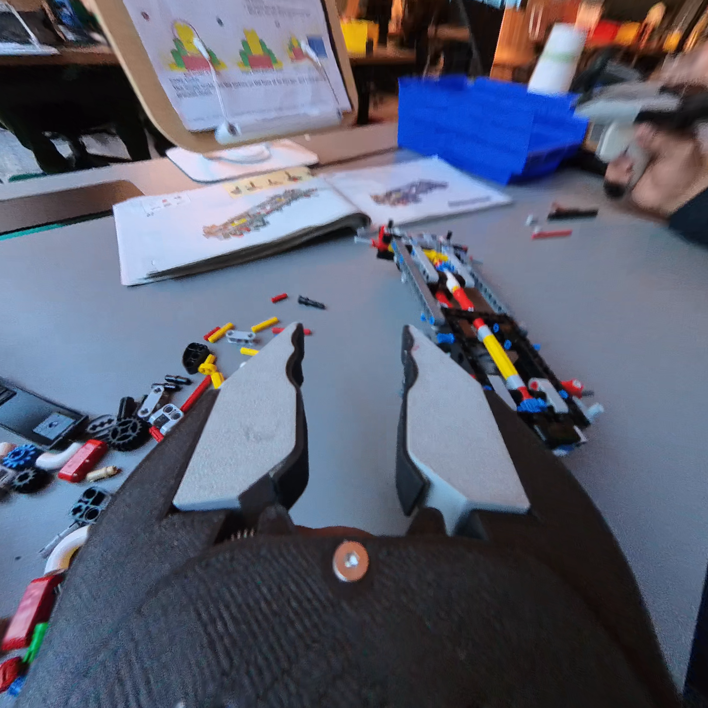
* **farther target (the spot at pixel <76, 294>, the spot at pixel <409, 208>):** The spot at pixel <409, 208>.
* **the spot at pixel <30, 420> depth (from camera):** 7 inches.
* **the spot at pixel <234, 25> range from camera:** 14 inches.
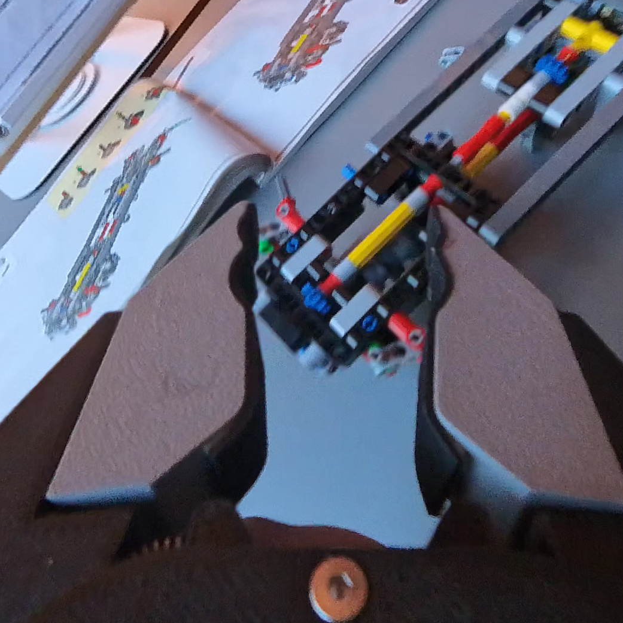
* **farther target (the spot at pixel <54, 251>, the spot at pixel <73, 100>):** The spot at pixel <73, 100>.
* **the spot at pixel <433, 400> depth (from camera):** 3 inches.
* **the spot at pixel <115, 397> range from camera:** 3 inches.
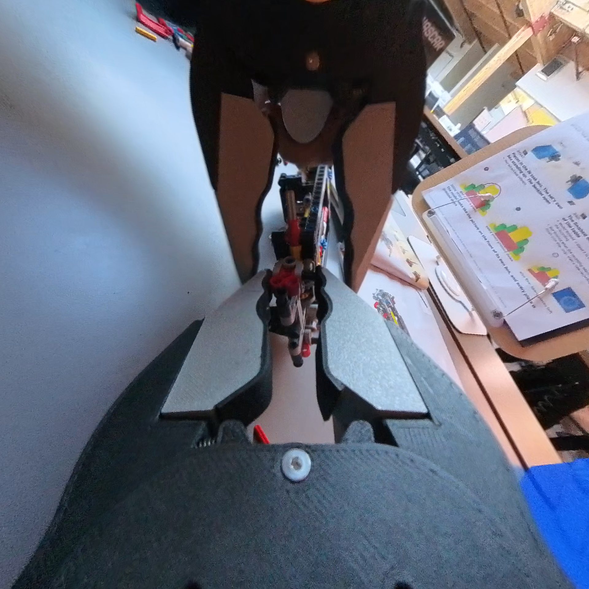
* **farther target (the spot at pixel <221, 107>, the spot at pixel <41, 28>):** The spot at pixel <41, 28>.
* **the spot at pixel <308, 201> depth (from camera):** 7 inches.
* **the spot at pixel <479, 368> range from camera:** 16 inches.
